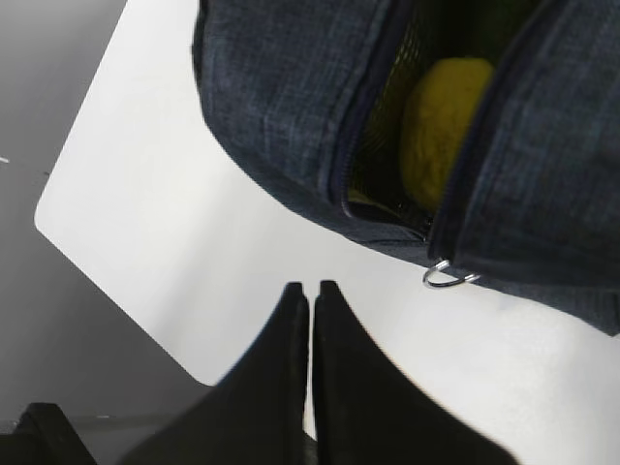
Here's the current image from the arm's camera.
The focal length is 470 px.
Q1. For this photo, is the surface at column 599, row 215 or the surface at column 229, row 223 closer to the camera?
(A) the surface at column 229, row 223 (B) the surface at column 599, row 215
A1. (B)

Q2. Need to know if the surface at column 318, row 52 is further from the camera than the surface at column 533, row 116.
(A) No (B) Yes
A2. (B)

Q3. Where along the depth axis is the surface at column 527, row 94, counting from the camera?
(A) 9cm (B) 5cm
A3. (A)

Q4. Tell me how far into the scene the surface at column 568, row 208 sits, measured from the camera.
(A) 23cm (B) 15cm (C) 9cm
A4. (C)

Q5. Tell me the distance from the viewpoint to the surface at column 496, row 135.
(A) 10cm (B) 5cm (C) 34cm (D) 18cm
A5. (A)

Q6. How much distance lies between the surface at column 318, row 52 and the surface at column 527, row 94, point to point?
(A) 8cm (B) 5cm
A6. (B)

